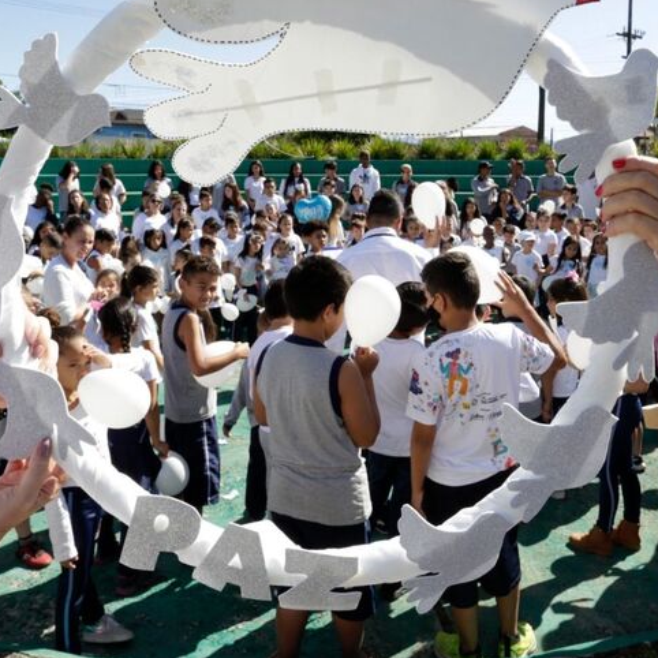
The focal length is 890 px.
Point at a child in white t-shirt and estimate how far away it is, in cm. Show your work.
Location: (474, 433)
Edges: (463, 254), (477, 657)
Span in the image = √((477 − 463)² + (657 − 254)²) = 403 px
Actual span ≈ 130.0 cm
Distance = focal length × actual span ÷ span in the image = 890 × 130.0 ÷ 403 = 287.1 cm
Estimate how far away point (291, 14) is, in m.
1.476
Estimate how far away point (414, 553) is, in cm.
146.0
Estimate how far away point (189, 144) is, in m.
1.629
